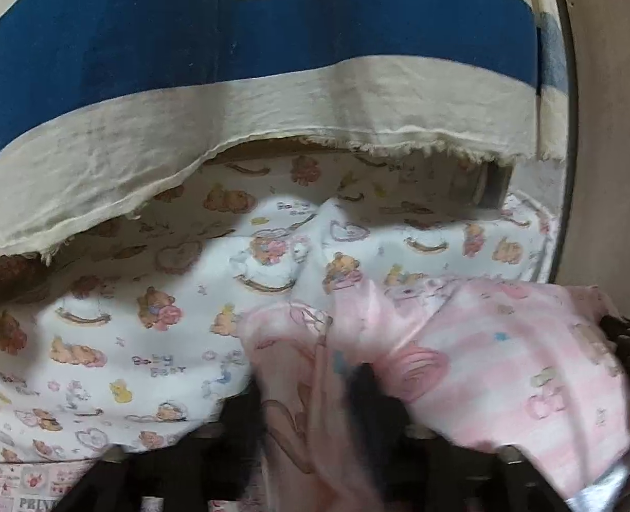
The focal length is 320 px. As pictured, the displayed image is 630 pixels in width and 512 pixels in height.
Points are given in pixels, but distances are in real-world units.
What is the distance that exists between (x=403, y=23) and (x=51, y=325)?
28.0 cm

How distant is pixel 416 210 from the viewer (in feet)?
0.908

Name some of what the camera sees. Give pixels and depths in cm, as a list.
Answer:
- bear-print baby blanket [145,316]: 18.4 cm
- striped cloth [156,49]: 9.7 cm

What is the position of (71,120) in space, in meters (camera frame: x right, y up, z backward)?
(-0.086, 0.052, -0.081)

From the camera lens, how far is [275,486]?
0.081m

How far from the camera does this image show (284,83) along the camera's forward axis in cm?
18.9

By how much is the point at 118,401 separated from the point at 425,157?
35.3cm

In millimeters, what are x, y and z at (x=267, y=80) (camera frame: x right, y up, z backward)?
(-30, 117, -186)

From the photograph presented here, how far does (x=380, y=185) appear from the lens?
307 millimetres

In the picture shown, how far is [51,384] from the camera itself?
6.43 inches

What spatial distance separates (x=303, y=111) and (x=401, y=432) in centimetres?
19.2

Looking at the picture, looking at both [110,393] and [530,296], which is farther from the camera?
[110,393]

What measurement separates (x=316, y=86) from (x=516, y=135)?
0.130 m

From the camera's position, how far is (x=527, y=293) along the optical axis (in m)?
0.134

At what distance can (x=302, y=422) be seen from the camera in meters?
0.097

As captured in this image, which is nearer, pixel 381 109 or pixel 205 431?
pixel 205 431

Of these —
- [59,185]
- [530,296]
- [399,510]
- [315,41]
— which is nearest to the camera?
[399,510]

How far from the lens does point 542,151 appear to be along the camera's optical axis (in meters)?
0.183
